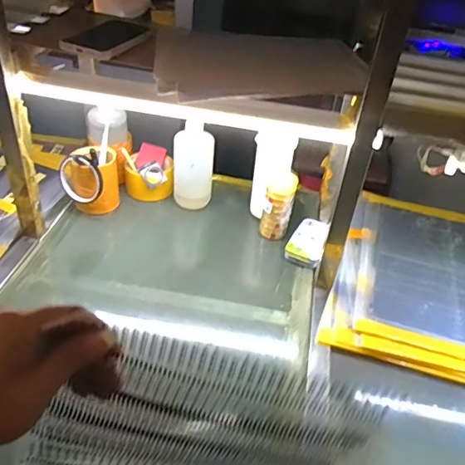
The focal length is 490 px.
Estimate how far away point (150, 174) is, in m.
0.927
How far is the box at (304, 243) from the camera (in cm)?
88.2
